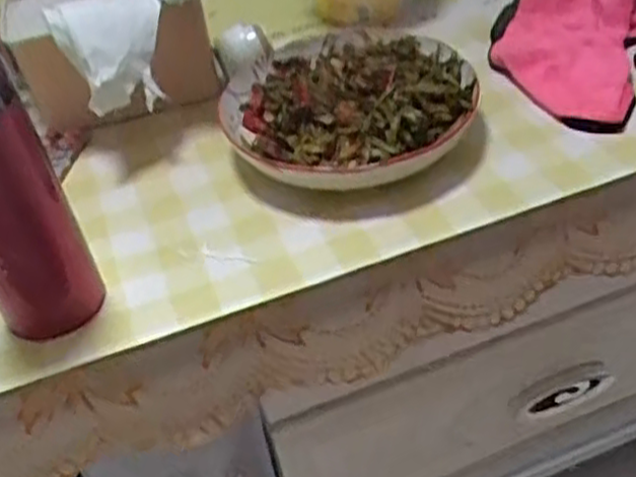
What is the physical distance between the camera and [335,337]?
58.8 cm

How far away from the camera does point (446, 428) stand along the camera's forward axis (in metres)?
0.783

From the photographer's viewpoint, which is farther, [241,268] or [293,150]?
[293,150]

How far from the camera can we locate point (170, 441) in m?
0.583

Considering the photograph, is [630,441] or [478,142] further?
[630,441]

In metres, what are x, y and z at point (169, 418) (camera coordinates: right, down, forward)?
(-0.105, 0.128, 0.571)

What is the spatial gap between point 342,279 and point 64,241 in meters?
0.190

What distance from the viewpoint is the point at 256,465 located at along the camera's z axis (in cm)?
76.2

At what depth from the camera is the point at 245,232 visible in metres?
0.594

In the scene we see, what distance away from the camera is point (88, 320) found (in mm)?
543

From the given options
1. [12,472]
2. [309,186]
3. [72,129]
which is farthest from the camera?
[72,129]

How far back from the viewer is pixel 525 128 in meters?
0.705

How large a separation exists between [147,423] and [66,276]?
0.395ft

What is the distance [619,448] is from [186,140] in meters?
0.601

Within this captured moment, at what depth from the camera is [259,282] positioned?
21.69 inches

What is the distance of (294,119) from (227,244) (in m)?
0.131

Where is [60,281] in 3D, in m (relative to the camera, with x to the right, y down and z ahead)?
(-0.166, 0.028, 0.523)

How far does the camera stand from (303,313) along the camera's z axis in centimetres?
56.8

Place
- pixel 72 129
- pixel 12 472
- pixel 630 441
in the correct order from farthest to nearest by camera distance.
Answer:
1. pixel 630 441
2. pixel 72 129
3. pixel 12 472

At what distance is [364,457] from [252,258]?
0.286 meters

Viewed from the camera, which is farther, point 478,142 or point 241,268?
point 478,142

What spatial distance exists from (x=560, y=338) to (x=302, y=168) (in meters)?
0.322

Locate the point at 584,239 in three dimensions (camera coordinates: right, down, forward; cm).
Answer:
(21.3, 0.0, 63.1)
